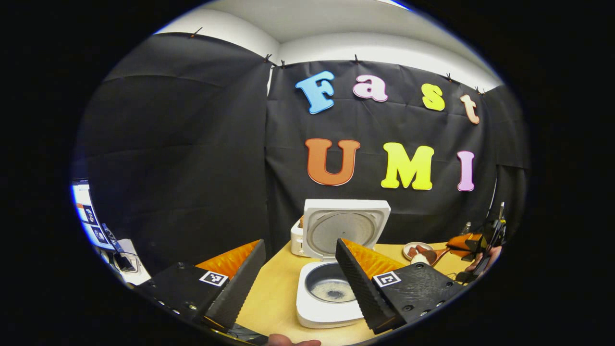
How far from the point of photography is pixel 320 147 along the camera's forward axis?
860 mm

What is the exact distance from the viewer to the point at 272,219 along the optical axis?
0.947 metres

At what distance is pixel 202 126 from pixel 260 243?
2.209ft

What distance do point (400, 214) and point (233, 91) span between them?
3.956 feet

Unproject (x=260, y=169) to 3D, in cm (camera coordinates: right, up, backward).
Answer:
(-27.2, 2.8, -87.0)

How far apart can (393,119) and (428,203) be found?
1.965 feet

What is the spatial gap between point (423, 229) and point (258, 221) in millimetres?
1020

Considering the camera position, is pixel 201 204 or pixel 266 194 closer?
pixel 201 204

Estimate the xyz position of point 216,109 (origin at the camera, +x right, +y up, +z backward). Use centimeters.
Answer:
(-43.3, 35.5, -58.7)

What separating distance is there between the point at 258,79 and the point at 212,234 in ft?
3.437

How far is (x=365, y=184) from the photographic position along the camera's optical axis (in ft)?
2.638

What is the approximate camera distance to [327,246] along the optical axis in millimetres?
396

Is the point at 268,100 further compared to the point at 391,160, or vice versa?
the point at 268,100

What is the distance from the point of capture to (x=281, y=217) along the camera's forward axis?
0.939 m

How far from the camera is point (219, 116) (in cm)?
61.1

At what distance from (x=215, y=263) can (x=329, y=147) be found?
832mm

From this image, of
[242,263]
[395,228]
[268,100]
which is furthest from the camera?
[268,100]

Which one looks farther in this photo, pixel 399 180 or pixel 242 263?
pixel 399 180

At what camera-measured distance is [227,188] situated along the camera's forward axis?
2.289ft

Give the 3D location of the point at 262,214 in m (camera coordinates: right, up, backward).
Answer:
(-0.273, -0.282, -0.895)

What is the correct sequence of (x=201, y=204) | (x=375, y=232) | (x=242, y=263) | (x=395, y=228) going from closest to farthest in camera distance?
1. (x=242, y=263)
2. (x=375, y=232)
3. (x=201, y=204)
4. (x=395, y=228)

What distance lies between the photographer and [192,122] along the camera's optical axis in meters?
0.497

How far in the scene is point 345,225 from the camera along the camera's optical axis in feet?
1.205
